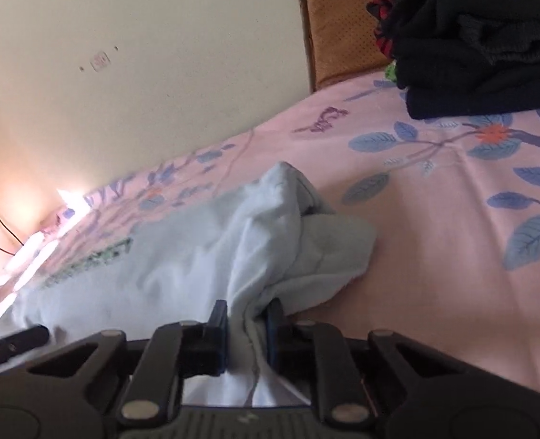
How far into the scene is the surface at 231,106, counting from the camera (millimeters)? A rough figure will do. Spell it out.
four hundred one millimetres
So how far away from us is the surface at 189,114 in this picture (millimeters)? A rough figure will do. Spell it out.
four hundred eighteen millimetres
From this vantage point, how far off is the surface at 171,392 (millimeters)? A rough figure will do. Spell it out.
sixty-two millimetres
